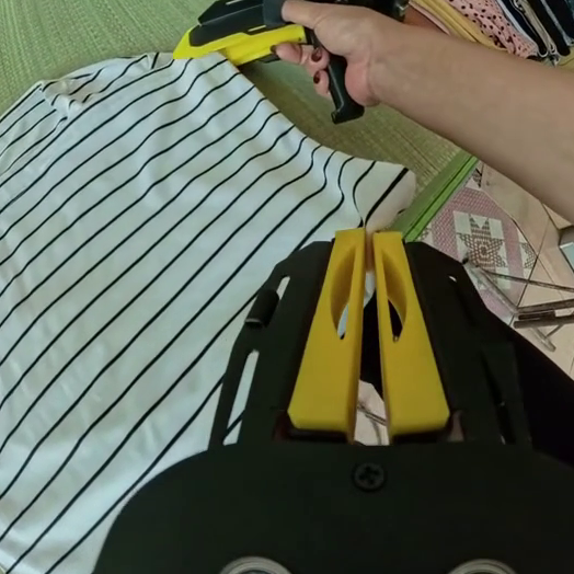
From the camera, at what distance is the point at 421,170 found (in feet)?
1.009

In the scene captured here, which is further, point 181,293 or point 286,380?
point 181,293

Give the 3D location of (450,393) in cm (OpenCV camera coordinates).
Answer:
(3.6, 2.6, 6.3)

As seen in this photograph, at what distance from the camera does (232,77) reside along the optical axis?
253 millimetres

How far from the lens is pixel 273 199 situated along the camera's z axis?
24.0 cm

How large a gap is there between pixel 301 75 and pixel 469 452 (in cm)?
35.3

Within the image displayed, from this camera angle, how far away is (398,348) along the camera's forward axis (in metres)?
0.076

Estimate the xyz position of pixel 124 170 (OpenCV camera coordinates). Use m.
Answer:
(-0.130, -0.082, 0.214)

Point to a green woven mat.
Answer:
(60, 4)

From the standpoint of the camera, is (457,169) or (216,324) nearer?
(216,324)

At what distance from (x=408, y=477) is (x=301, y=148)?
0.259 m

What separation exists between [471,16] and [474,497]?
0.516 meters

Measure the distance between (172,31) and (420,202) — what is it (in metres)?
0.335

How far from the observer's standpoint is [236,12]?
176mm

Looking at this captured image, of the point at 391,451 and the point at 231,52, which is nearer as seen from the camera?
the point at 391,451

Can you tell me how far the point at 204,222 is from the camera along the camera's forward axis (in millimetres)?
227

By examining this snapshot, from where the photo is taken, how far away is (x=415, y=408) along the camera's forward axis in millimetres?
63

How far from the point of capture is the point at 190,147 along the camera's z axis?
9.18 inches
